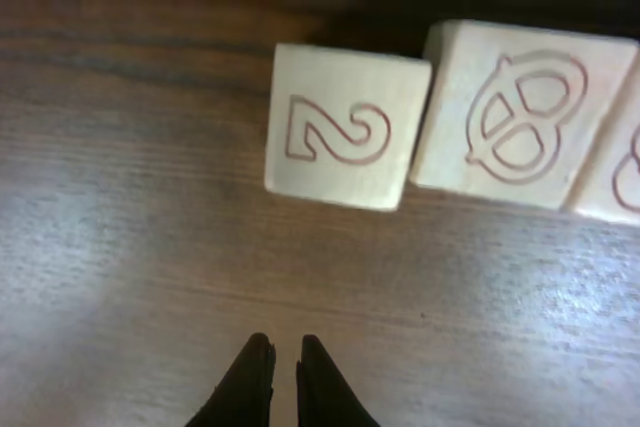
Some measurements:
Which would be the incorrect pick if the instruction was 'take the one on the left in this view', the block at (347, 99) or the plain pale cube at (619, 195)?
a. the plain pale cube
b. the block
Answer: a
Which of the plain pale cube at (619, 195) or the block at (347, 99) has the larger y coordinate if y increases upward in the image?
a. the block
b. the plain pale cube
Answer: a
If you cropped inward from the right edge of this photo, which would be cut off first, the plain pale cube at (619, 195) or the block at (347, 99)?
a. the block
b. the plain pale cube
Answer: b
